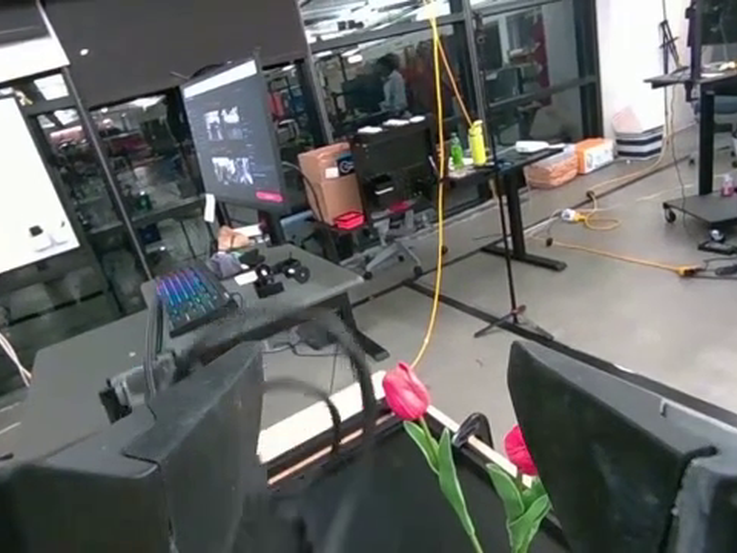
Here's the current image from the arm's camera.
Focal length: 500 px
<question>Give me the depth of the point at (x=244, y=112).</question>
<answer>around 3.5 ft</answer>
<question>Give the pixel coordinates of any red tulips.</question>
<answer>(x=406, y=394)</answer>
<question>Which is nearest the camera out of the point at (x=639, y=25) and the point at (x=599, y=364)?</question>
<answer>the point at (x=599, y=364)</answer>
